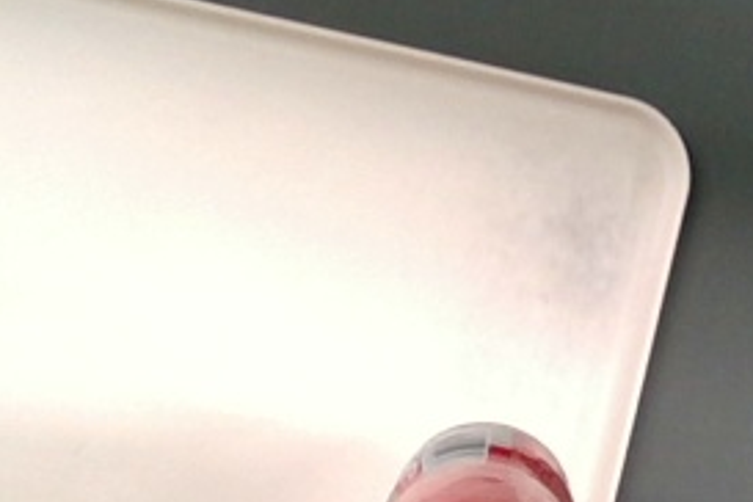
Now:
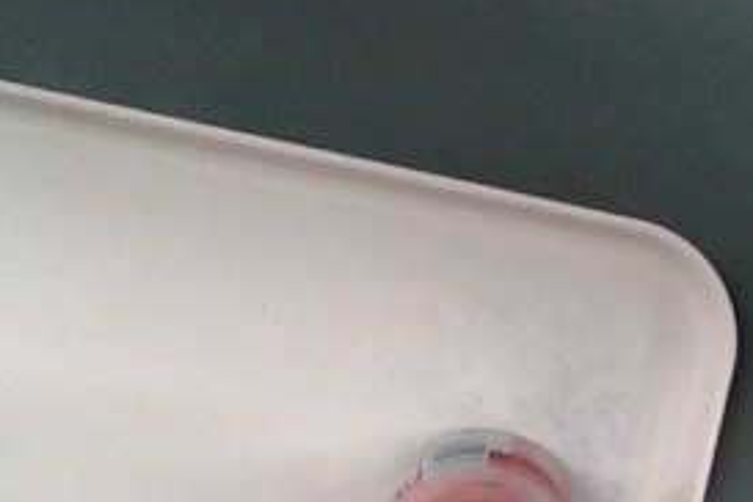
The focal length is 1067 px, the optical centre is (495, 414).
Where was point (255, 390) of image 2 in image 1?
[373, 210]
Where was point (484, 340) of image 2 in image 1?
[524, 178]
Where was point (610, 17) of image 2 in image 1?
out of view
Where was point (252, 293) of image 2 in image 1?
[372, 146]
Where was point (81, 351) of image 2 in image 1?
[259, 183]
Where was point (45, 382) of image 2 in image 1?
[236, 203]
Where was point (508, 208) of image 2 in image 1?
[541, 90]
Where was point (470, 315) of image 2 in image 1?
[515, 162]
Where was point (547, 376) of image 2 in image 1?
[565, 203]
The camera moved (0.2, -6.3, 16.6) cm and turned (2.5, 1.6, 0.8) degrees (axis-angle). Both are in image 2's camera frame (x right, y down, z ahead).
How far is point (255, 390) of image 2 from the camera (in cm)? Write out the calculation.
In image 1: (373, 210)
Lens distortion: small
Without the rotation = (373, 210) rotated by (-2.5, -1.6, -0.8) degrees = (341, 259)
Disparity in y = 259 - 390 = -131 px
Pixels from centre = 259 - 414 = -155 px
Depth = (focal length * move down - pixels from centre * move ahead) / disparity = (1067 * (-6.3) - (-155) * 16.6) / (-131) = (-6722.1 - (-2573)) / (-131) = -4149.1 / (-131) = 31.7 cm
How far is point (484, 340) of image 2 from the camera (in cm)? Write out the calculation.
In image 1: (524, 178)
Lens distortion: small
Without the rotation = (524, 178) rotated by (-2.5, -1.6, -0.8) degrees = (491, 226)
Disparity in y = 226 - 340 = -114 px
Pixels from centre = 226 - 414 = -188 px
Depth = (focal length * move down - pixels from centre * move ahead) / disparity = (1067 * (-6.3) - (-188) * 16.6) / (-114) = (-6722.1 - (-3120.8)) / (-114) = -3601.3 / (-114) = 31.6 cm
